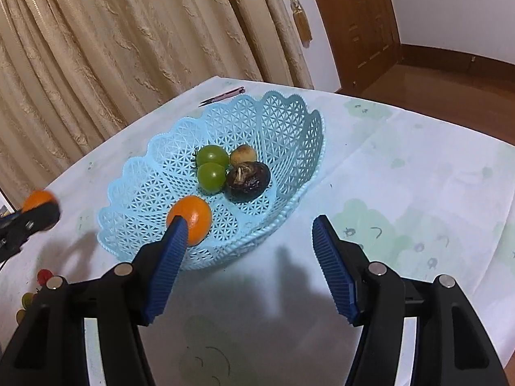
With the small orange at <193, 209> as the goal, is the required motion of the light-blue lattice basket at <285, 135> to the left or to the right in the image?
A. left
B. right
A

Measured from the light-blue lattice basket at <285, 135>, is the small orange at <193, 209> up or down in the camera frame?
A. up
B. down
B

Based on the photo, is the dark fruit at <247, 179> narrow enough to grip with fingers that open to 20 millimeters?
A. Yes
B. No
B

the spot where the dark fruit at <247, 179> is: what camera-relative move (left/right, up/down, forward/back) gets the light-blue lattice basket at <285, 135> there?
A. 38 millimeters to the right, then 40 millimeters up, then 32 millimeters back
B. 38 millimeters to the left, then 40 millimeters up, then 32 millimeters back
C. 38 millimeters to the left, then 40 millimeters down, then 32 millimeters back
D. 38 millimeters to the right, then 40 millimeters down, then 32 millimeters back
C

